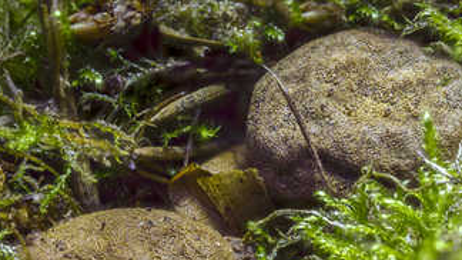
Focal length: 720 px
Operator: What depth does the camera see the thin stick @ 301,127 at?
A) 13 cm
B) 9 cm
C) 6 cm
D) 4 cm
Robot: A
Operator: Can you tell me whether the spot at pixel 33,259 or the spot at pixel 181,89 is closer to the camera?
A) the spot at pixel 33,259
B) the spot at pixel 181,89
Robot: A
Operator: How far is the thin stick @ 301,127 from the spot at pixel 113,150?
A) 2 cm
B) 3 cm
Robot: B
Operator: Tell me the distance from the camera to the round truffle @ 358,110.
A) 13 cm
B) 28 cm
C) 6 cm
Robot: A
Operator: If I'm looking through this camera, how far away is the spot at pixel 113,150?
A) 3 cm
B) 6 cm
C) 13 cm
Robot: C
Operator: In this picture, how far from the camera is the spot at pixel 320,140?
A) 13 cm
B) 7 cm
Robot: A
